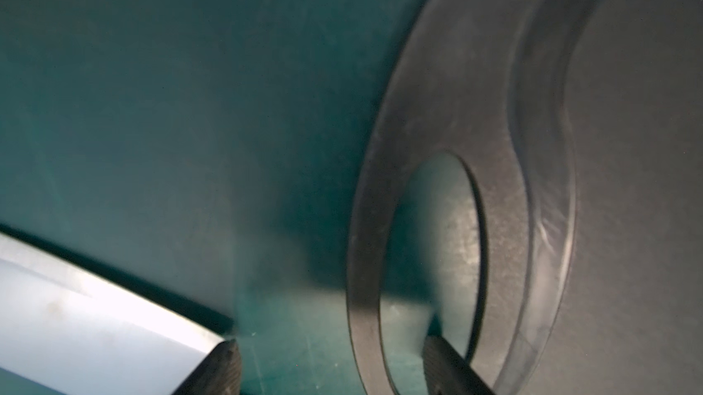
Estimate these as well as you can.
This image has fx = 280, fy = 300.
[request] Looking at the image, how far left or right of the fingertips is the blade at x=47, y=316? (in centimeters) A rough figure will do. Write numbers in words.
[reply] left: eleven centimetres
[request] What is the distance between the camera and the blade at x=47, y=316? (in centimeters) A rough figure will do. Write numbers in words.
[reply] eleven centimetres
